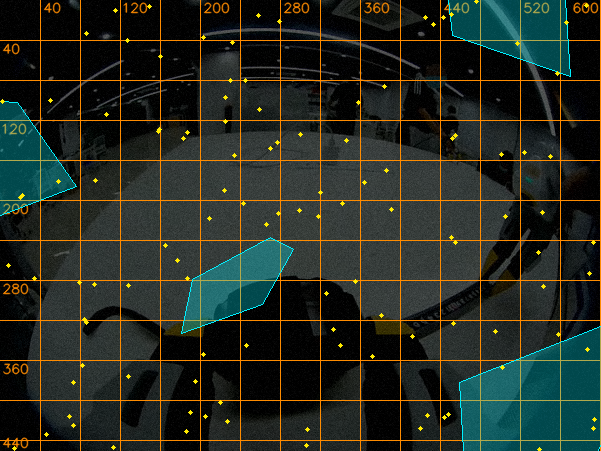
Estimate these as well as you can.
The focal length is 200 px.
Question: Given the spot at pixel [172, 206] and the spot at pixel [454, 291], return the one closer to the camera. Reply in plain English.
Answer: The spot at pixel [454, 291].

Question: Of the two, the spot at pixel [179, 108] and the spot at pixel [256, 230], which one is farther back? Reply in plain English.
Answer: Looks like the spot at pixel [179, 108].

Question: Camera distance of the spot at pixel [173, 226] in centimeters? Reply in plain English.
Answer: I'd estimate 24.6 cm.

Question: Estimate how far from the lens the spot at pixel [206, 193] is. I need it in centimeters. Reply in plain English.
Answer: Close to 33.1 cm.

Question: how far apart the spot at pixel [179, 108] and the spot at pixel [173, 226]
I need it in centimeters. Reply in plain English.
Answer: It comes to 543.6 cm.

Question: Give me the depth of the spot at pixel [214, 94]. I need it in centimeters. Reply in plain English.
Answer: The depth is 349.6 cm.

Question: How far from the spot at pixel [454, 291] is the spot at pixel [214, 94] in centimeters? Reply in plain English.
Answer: Somewhere around 500.6 cm.

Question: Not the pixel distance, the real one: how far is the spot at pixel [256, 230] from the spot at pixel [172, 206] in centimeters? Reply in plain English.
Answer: 17.1 cm or so.

